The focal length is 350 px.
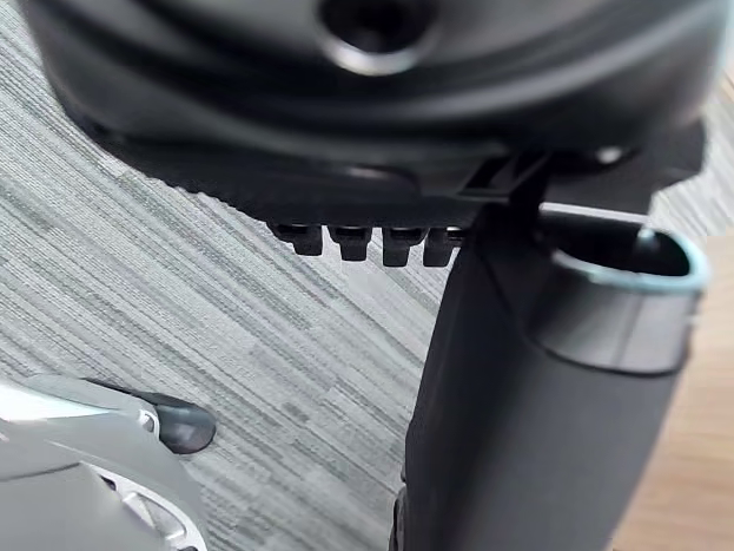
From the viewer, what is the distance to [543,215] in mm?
44

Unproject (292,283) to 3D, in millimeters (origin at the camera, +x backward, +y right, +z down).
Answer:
(-631, -132, 15)

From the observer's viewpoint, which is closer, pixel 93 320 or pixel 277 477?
pixel 93 320

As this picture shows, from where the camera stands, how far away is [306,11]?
3.6cm

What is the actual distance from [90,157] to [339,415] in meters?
0.545

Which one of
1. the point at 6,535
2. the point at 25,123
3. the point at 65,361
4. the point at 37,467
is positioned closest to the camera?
the point at 6,535

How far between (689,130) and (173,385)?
60.8 cm

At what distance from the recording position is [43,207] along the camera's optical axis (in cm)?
49.0

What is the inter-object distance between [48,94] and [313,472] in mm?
687

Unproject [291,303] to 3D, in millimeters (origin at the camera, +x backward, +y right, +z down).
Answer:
(-623, -132, 50)

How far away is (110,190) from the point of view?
1.740ft

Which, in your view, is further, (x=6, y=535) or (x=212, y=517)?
(x=212, y=517)

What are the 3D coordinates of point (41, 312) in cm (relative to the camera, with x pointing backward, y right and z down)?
(-46.0, -41.1, 4.7)

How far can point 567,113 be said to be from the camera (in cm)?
4.0

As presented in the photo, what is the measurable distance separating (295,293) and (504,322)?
604mm

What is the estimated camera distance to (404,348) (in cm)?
68.3

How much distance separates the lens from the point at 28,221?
480mm

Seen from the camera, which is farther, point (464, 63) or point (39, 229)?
point (39, 229)

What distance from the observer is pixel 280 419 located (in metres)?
0.568

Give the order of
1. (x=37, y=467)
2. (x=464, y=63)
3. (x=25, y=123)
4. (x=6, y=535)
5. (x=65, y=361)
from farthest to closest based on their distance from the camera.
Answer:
(x=25, y=123) > (x=65, y=361) > (x=37, y=467) > (x=6, y=535) > (x=464, y=63)

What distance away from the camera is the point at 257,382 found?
56.9 cm

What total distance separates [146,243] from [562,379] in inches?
23.79
